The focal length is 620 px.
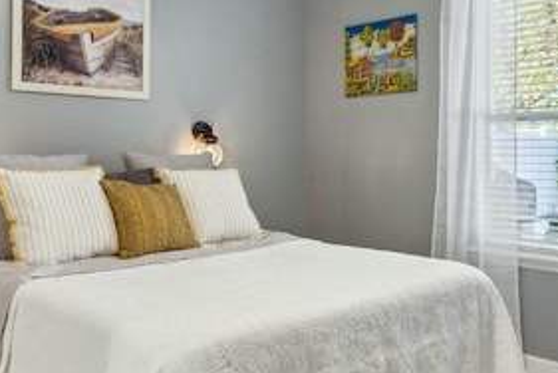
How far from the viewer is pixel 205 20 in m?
3.83

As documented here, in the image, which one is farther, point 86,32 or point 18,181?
point 86,32

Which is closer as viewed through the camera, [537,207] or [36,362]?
[36,362]

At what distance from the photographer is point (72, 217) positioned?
102 inches

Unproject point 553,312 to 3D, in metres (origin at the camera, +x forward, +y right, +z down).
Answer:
(3.17, 1.42, 0.65)

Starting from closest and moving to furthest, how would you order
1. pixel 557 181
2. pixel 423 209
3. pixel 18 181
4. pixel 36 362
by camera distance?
1. pixel 36 362
2. pixel 18 181
3. pixel 557 181
4. pixel 423 209

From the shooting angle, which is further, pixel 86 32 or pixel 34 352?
pixel 86 32

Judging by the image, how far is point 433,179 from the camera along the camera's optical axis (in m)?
3.66

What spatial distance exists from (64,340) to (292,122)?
277cm

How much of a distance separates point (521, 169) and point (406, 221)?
0.81 m

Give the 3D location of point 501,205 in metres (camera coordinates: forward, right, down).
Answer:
(3.25, 1.18, 0.10)

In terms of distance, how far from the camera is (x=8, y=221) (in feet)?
8.36

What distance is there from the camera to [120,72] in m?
3.45

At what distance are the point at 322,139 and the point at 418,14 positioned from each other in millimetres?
1088

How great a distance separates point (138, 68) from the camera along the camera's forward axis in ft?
11.5

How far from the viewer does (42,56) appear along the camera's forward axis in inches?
125

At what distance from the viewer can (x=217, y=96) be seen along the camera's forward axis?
154 inches

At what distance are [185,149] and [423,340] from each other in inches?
85.0

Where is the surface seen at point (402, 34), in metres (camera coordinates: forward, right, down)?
(3.78, 0.77, -0.94)

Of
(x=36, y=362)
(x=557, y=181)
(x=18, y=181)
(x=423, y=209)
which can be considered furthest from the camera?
(x=423, y=209)

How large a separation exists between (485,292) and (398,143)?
1693mm

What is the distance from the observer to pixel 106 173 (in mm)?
3349

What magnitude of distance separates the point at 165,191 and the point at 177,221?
0.55ft
